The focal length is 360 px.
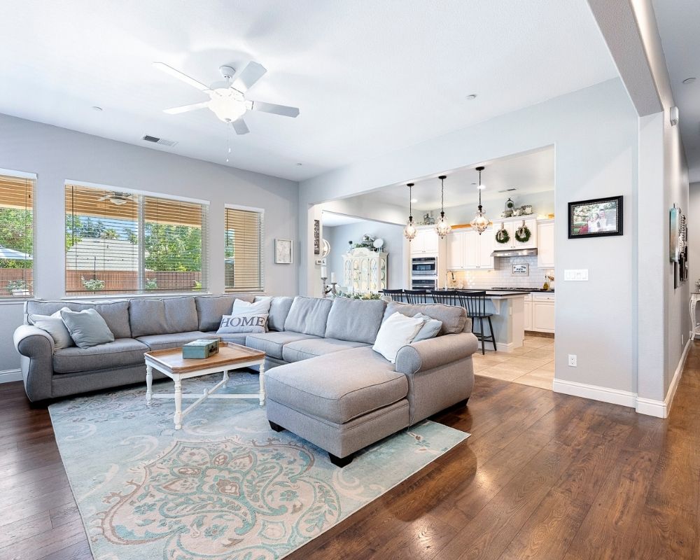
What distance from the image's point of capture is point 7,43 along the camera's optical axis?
2.67 m

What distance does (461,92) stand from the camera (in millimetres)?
3400

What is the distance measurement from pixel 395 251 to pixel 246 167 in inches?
186

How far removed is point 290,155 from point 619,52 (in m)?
3.93

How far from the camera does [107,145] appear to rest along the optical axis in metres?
4.54

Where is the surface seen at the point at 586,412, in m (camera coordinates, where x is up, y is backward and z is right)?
(-1.10, -3.01, 1.97)

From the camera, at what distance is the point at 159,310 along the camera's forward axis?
447 centimetres

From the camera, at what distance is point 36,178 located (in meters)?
4.07

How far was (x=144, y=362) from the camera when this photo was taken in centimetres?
375

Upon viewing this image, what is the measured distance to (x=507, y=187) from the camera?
6.79 m

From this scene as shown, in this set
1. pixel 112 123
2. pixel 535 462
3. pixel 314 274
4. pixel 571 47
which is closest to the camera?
pixel 535 462

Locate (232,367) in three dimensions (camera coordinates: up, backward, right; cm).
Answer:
(-71, -294, -96)

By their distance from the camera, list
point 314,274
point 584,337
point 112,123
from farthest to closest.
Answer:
point 314,274, point 112,123, point 584,337

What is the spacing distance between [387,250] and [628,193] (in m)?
6.57

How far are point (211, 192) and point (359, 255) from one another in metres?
4.90

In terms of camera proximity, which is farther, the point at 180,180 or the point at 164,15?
the point at 180,180

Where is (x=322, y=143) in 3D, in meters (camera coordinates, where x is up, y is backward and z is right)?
(1.78, -4.70, -0.36)

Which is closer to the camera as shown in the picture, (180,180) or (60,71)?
(60,71)

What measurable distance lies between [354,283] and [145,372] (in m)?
6.58

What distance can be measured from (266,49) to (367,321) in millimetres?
2556

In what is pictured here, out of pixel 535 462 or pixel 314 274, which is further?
pixel 314 274

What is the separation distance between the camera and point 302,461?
7.25 ft

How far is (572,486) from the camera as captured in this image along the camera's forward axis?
6.41ft
